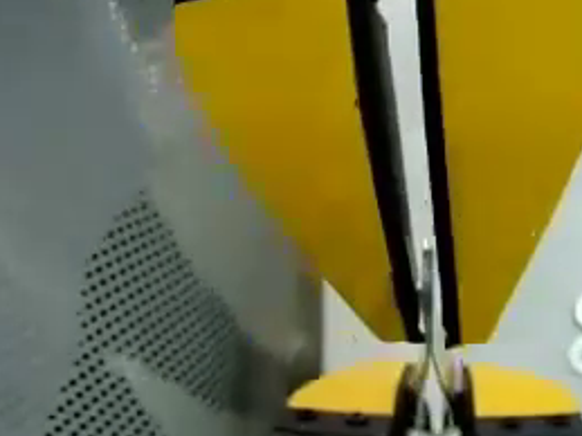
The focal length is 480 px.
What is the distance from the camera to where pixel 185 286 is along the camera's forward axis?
0.604 feet

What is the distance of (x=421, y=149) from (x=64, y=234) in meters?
0.155

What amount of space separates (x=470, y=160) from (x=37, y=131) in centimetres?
14.9

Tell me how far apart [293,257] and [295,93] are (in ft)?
0.498

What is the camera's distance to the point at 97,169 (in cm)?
16.5

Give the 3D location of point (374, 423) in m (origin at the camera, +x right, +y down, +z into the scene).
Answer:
(0.013, 0.038, 0.081)

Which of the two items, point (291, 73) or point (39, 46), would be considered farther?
point (39, 46)

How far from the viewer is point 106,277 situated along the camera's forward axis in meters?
0.169

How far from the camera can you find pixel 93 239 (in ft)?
0.544

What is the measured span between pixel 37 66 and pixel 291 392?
0.462ft

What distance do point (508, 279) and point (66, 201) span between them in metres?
0.151

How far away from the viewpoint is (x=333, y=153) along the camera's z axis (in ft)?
0.163

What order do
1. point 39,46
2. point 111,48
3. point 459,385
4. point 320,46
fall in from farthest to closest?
point 111,48 > point 39,46 > point 459,385 > point 320,46

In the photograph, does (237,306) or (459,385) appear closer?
(459,385)

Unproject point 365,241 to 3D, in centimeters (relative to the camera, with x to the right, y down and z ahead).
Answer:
(0.8, 0.3, 5.3)

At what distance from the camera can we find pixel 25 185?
146mm

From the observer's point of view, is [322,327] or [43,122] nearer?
[43,122]

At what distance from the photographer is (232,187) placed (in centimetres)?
20.3

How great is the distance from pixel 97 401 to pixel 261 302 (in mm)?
79

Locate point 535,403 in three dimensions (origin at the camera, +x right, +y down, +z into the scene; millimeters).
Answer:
(46, 40, 82)

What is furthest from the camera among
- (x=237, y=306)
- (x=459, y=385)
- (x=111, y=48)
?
(x=237, y=306)

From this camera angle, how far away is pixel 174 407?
0.548 ft

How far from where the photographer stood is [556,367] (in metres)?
0.148
